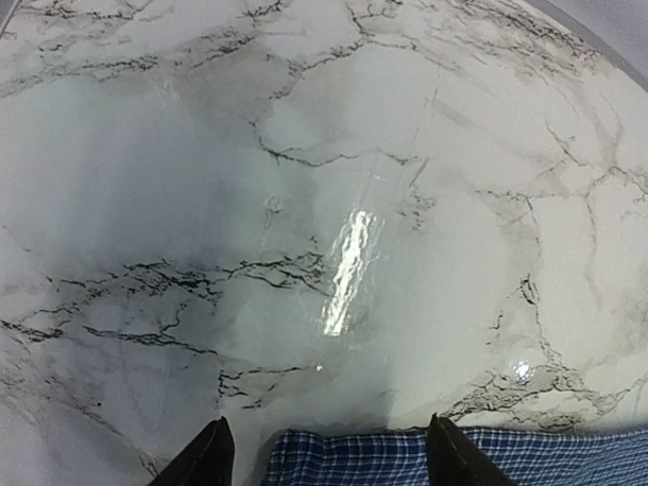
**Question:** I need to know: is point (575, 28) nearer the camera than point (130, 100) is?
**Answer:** No.

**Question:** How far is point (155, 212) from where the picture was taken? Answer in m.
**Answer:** 0.108 meters.

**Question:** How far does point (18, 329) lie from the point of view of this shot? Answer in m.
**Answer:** 0.098 meters.

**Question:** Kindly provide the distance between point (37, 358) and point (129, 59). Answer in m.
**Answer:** 0.115 meters.

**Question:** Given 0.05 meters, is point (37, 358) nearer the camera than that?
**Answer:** No.

